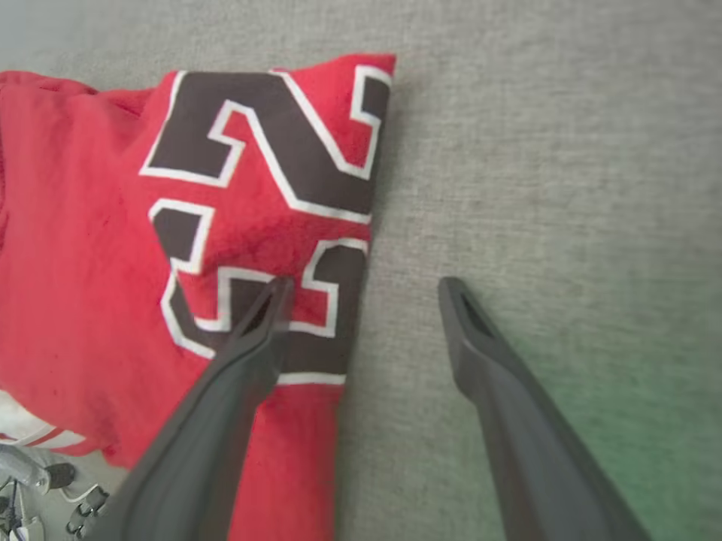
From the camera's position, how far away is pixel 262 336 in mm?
81

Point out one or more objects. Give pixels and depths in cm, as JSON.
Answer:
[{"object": "garment", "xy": [69, 249], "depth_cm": 13.2}]

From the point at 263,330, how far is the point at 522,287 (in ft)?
0.213

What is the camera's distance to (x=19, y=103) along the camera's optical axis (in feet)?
0.500

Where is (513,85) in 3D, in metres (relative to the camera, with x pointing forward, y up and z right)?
(0.100, 0.052, 0.042)

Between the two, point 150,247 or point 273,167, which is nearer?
point 273,167

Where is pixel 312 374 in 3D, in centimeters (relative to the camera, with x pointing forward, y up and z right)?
(10.5, -3.0, -1.4)

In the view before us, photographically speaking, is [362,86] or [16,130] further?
[16,130]

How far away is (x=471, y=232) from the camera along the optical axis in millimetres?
100

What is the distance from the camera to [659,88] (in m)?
0.085

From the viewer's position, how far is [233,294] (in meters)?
0.098

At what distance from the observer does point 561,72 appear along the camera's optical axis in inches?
3.75

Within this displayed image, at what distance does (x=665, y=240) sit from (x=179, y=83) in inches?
5.19

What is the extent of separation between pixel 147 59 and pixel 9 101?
64mm

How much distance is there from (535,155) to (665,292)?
0.044m

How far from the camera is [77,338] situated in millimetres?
128

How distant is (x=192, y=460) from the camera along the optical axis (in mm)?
59

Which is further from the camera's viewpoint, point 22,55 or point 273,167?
point 22,55
